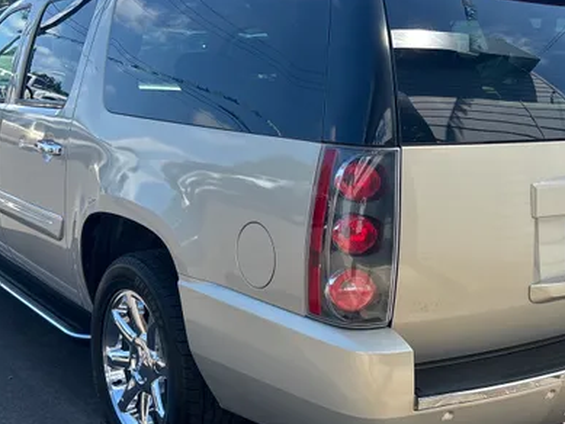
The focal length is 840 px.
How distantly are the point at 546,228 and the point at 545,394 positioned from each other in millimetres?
512

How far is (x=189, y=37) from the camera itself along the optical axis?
3159 mm

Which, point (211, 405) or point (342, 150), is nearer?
point (342, 150)

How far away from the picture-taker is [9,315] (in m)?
5.09

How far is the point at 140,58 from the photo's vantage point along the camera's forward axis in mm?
3427

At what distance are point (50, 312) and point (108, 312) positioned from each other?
2.16 ft

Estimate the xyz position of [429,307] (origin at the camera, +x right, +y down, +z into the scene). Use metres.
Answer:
(0.43, 0.28, 2.45)

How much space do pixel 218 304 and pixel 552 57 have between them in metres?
1.39

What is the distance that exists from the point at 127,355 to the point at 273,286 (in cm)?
113

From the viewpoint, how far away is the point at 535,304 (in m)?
2.66

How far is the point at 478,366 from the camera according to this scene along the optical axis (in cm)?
255

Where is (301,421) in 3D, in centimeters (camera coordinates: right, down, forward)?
(6, 64, 256)

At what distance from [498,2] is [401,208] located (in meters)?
0.86

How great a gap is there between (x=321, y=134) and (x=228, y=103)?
1.67 feet

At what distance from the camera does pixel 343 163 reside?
2361mm

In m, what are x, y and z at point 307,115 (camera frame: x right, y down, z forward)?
(0.07, -0.29, 2.51)

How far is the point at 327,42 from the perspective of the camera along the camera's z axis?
2525mm

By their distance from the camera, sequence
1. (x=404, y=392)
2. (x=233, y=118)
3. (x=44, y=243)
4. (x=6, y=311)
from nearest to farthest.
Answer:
(x=404, y=392) → (x=233, y=118) → (x=44, y=243) → (x=6, y=311)

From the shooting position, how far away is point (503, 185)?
8.27ft

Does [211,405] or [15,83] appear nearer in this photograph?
[211,405]

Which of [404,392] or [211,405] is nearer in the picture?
[404,392]

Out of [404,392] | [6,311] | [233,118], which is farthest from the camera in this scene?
[6,311]

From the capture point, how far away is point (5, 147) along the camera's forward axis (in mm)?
4390
